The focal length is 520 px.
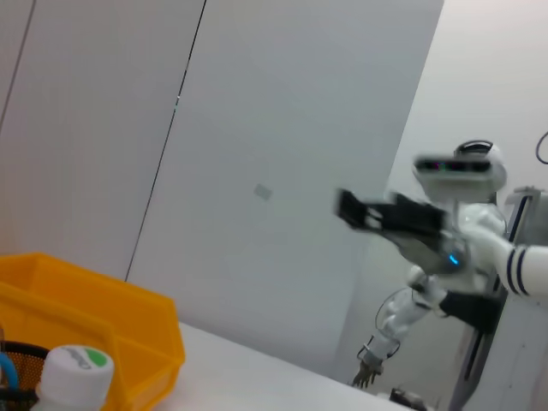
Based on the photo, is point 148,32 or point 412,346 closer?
point 148,32

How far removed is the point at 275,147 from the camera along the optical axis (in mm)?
916

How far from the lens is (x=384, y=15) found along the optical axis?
2.902 ft

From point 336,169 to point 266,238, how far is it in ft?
0.563

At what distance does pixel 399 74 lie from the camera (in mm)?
880

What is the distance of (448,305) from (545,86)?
1.167 metres

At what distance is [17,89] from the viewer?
22.19 inches

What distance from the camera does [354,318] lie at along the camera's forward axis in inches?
101.00

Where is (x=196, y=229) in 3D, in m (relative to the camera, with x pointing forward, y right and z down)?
(0.939, -0.130, 0.038)

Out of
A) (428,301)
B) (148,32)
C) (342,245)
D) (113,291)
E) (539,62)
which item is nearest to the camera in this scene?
(113,291)

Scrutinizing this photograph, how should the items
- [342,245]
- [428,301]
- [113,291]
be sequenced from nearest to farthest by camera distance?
[113,291]
[342,245]
[428,301]

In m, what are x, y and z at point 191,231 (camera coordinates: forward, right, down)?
(0.940, -0.139, 0.043)

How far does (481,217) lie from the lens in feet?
6.067

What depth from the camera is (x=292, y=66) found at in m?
0.911

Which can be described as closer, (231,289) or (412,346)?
(231,289)

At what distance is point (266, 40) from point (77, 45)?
37.1cm

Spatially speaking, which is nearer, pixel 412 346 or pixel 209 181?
pixel 209 181

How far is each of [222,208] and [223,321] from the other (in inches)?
7.93

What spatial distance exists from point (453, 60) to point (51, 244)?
2249 mm

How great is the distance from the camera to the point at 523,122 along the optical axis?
242.1cm

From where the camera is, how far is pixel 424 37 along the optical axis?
2.865 ft

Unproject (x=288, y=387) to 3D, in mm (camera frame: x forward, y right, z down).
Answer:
(763, 29, 262)

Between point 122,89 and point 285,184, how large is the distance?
1.025ft
